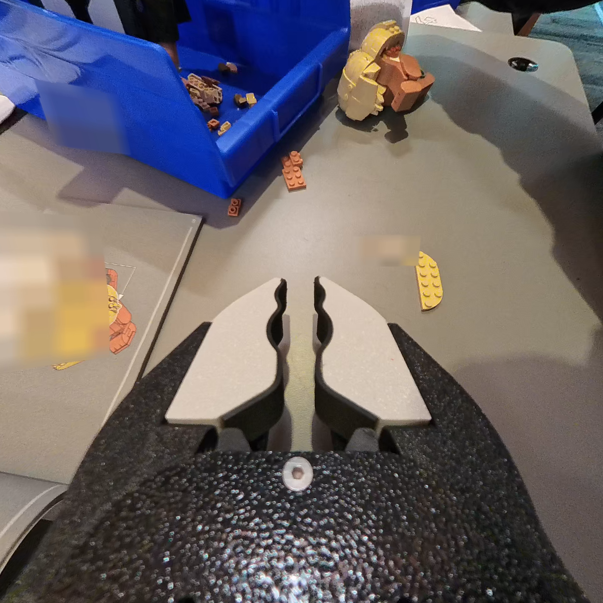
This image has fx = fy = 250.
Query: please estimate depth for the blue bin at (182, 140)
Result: Roughly 0.168m
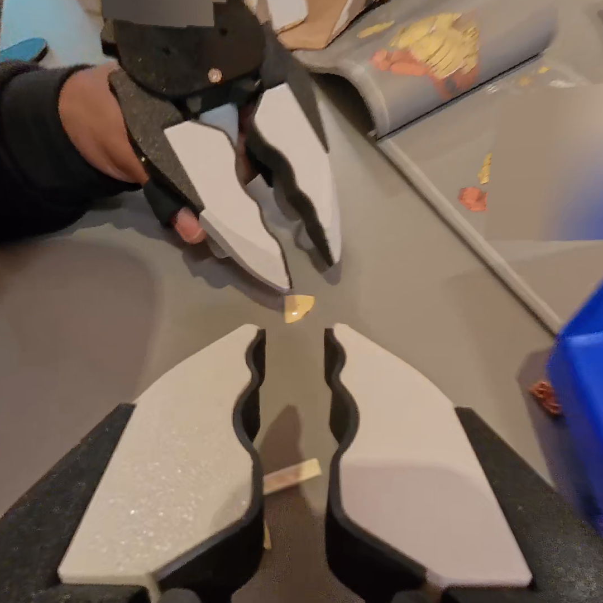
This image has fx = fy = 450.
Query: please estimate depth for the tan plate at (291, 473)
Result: Roughly 0.202m
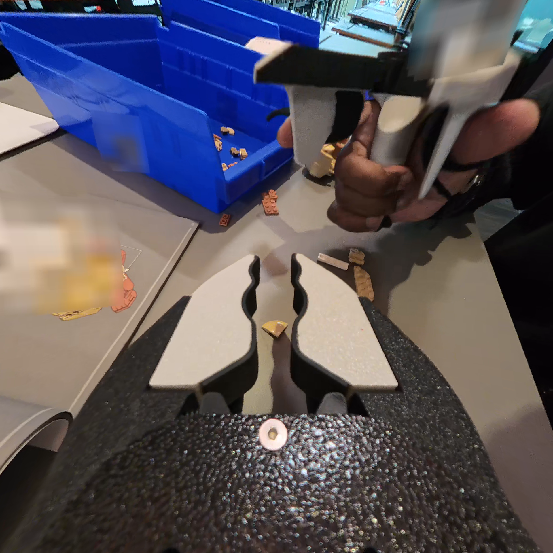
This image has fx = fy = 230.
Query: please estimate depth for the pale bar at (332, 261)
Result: Roughly 0.238m
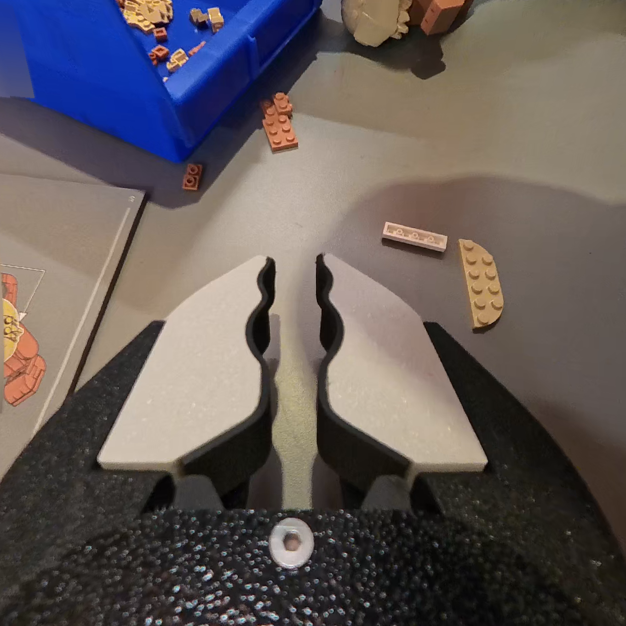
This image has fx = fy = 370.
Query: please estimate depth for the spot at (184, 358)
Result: Roughly 0.083m
